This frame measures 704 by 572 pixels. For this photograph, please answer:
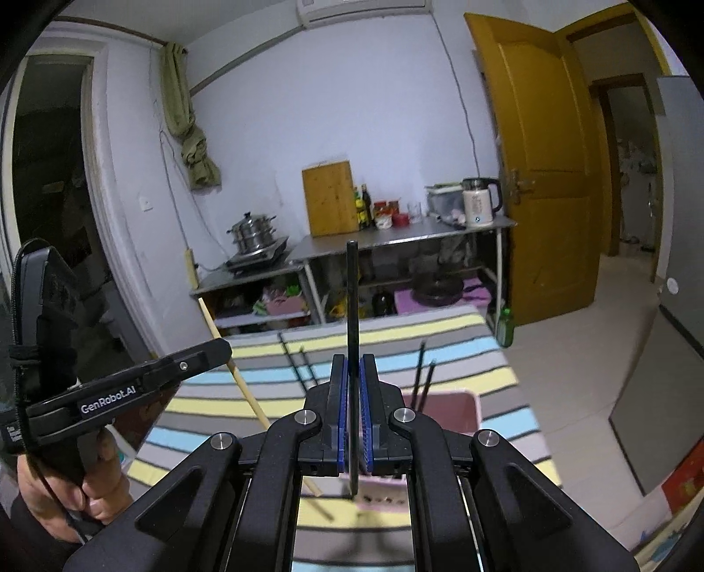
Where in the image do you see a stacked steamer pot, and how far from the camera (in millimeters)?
(251, 231), 1446 millimeters

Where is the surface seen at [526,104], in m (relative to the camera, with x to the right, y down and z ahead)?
(0.962, -1.042, 0.954)

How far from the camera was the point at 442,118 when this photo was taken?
1.367 meters

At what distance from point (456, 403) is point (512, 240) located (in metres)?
1.381

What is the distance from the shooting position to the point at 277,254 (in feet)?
4.854

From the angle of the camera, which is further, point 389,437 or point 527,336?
point 527,336

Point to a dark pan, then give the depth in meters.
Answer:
[435, 288], 1.451 meters

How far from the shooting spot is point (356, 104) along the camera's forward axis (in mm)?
1382

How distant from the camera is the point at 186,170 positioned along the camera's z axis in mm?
1453

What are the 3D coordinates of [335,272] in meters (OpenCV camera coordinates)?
(-0.093, -0.144, 1.691)

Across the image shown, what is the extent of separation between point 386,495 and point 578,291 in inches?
78.88

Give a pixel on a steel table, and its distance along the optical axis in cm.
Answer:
(408,235), 133.1 cm

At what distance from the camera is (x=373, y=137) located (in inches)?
57.90

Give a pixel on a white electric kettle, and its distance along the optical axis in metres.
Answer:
(479, 203), 1.158 metres

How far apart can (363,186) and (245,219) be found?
739 mm

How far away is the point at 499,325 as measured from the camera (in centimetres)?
141.8

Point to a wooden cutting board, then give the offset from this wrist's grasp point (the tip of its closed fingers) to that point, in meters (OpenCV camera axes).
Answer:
[330,198], offset (-0.120, -0.638, 1.476)

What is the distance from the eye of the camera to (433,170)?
1520 mm

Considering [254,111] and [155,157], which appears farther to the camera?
[254,111]

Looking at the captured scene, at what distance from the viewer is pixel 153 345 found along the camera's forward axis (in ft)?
4.113

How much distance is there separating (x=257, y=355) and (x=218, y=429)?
0.812ft

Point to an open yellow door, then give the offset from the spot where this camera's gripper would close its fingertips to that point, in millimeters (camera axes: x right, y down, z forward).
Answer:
[546, 167], offset (1113, -761, 976)

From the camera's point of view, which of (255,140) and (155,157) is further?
(255,140)
